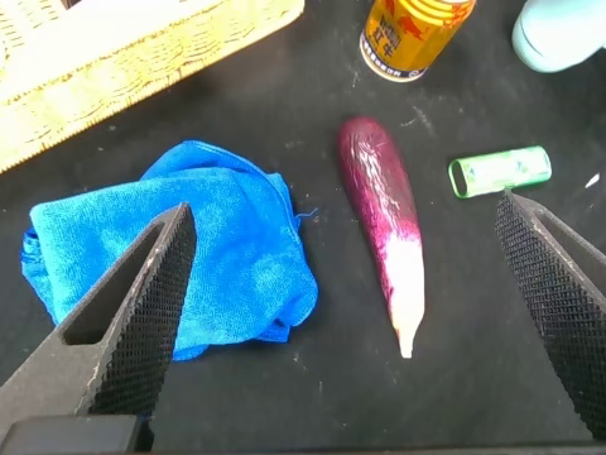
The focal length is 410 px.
From end to end, how long is the vegetable? Roughly is fine.
151 mm

open gripper how much for the vegetable? Roughly is fine.
35 mm

Using depth, how far is the cloth at pixel (232, 259) from the vegetable at pixel (381, 215)? Roughly is fine.
105 mm

Camera distance of the vegetable? Roughly is fine.
279 mm

